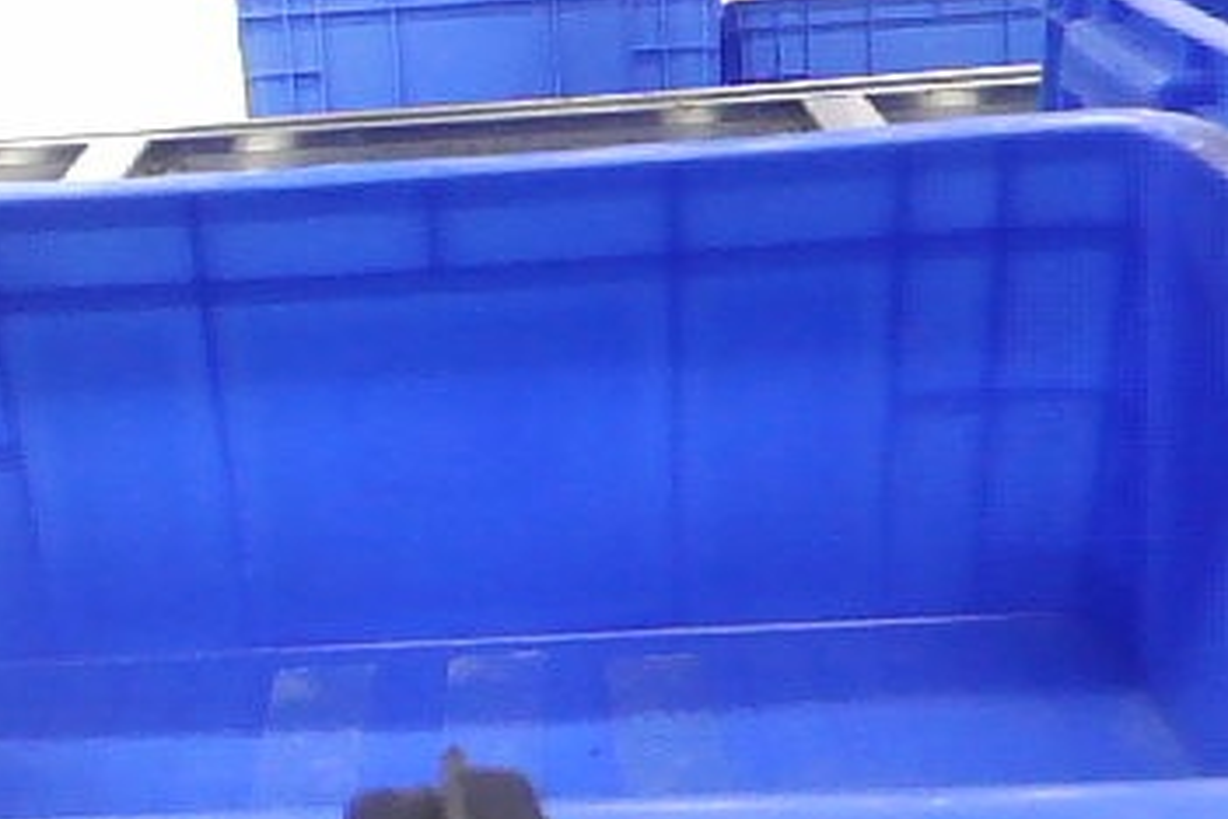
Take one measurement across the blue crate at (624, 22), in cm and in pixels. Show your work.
Actual size ≈ 41.8 cm
Edges: (243, 50), (718, 18)
Size in pixels = √((718 - 243)² + (50 - 18)²) = 476 px
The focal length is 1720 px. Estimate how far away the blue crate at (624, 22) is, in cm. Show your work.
Depth = focal length · actual size / size in pixels = 1720 · 41.8 / 476 = 151.0 cm
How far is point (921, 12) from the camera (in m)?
1.814
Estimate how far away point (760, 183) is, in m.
0.491
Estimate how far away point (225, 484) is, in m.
0.535
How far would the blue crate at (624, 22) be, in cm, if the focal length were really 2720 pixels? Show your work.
Depth = focal length · actual size / size in pixels = 2720 · 41.8 / 476 = 238.9 cm
